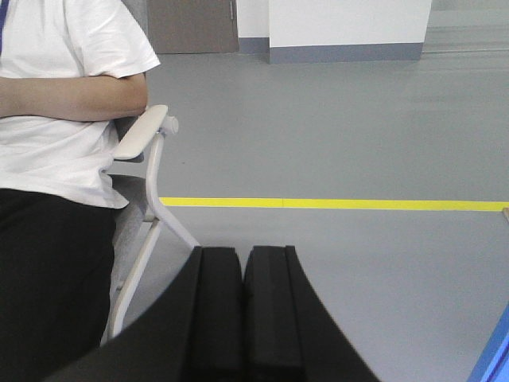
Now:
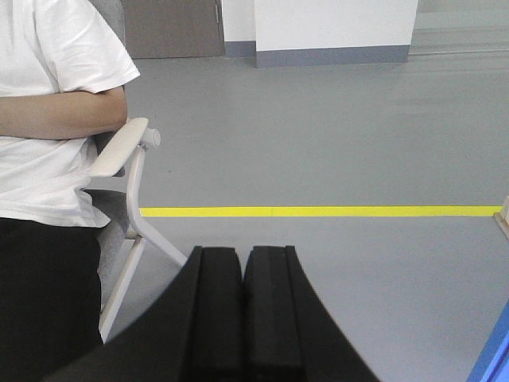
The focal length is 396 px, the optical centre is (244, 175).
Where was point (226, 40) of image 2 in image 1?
[240, 36]
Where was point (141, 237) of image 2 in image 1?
[158, 220]
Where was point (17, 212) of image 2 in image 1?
[45, 187]
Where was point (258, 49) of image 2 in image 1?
[272, 45]
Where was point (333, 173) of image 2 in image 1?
[344, 167]
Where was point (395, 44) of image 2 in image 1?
[409, 41]
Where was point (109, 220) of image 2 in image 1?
[127, 202]
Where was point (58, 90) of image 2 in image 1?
[83, 74]
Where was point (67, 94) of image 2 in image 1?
[92, 78]
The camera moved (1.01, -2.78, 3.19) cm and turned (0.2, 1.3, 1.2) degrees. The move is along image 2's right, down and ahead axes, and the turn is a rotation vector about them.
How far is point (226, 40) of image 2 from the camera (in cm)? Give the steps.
In image 1: (240, 36)
Lens distortion: small
Without the rotation = (240, 36) rotated by (-0.2, -1.3, -1.2) degrees = (228, 38)
Parallax in x = 228 - 226 = 2 px, too small to triangulate
Estimated depth: about 290.5 cm
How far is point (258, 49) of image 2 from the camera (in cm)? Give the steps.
In image 1: (272, 45)
Lens distortion: small
Without the rotation = (272, 45) rotated by (-0.2, -1.3, -1.2) degrees = (260, 46)
Parallax in y = 46 - 49 = -3 px, too small to triangulate
Estimated depth: about 269.6 cm
